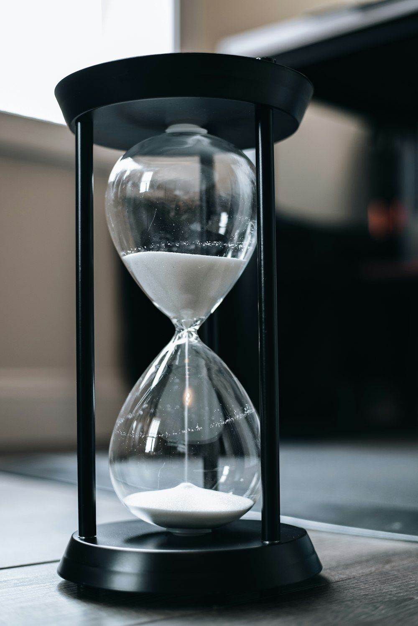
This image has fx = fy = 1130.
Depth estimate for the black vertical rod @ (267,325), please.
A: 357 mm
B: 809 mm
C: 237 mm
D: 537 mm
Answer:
D
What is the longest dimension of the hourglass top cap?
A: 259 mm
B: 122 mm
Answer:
B
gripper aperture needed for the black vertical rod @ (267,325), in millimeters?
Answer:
7 mm
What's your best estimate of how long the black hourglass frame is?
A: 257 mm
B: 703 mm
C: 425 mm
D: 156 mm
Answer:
A
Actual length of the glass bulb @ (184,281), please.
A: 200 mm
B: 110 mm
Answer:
A
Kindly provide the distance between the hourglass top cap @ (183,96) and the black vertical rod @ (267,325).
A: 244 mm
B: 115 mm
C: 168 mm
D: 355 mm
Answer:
B
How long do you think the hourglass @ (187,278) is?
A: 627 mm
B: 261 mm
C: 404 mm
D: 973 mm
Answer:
B
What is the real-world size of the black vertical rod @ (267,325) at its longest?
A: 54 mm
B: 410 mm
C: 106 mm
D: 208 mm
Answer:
D
